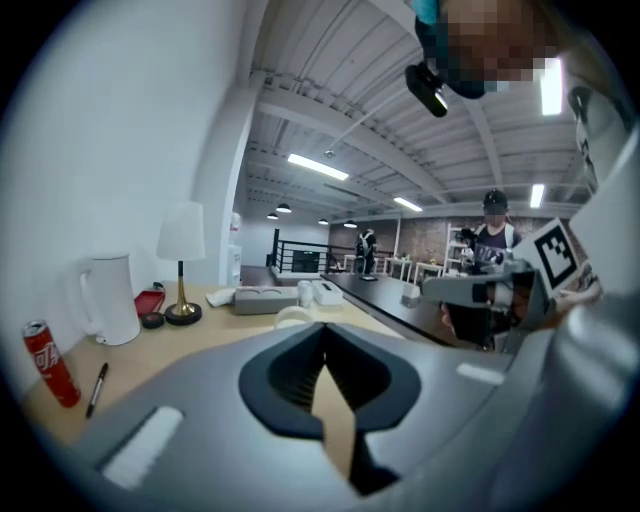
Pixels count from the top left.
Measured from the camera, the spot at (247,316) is 0.49 m away.
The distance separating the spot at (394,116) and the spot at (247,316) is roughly 2.73 m.
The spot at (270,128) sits 2.16 m from the camera.
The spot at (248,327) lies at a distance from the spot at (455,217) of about 5.19 m.
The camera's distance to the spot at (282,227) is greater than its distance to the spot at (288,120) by 3.10 m.
